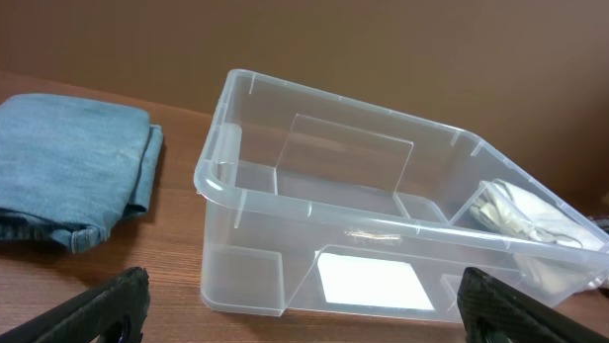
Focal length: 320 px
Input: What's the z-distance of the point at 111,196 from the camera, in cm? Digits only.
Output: 29.5
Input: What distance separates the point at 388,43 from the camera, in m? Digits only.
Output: 0.559
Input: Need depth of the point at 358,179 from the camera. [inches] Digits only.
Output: 20.4
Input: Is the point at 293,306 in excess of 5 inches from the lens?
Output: yes
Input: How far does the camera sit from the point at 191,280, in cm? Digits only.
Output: 28.7
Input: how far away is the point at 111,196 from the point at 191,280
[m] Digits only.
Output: 0.107
